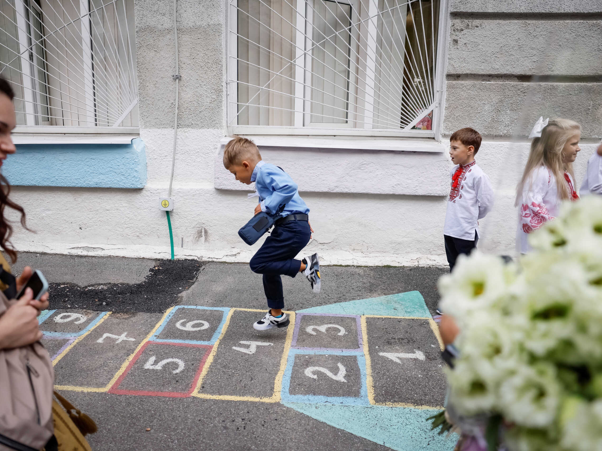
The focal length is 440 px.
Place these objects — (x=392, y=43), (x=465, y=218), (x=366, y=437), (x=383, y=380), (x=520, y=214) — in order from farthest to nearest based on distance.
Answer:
1. (x=392, y=43)
2. (x=465, y=218)
3. (x=383, y=380)
4. (x=366, y=437)
5. (x=520, y=214)

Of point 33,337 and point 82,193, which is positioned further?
point 82,193

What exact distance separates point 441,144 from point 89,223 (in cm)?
416

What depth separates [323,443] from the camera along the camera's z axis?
2.34m

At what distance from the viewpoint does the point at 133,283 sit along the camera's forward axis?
177 inches

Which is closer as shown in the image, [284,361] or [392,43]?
[284,361]

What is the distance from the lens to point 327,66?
523cm

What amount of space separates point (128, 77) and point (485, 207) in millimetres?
4260

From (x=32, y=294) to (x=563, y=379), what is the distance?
54.7 inches

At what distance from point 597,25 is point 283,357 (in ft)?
10.8

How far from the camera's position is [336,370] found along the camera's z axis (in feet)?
9.81

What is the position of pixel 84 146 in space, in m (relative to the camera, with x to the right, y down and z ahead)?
(-2.48, -0.91, 5.04)

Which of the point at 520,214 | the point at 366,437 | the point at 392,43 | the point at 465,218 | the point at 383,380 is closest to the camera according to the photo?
the point at 520,214

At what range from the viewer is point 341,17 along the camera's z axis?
505 cm

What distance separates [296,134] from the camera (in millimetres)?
5195

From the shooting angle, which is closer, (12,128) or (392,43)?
(12,128)

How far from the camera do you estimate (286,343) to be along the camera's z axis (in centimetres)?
336

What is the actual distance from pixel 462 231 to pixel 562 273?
3291mm

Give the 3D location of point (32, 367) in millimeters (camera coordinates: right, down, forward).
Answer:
(-776, 410, 1272)

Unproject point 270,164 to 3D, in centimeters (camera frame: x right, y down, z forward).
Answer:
(-24, -48, 349)

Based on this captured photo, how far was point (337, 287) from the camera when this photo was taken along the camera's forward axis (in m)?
4.43

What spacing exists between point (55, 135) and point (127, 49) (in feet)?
4.46

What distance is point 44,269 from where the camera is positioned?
15.8ft
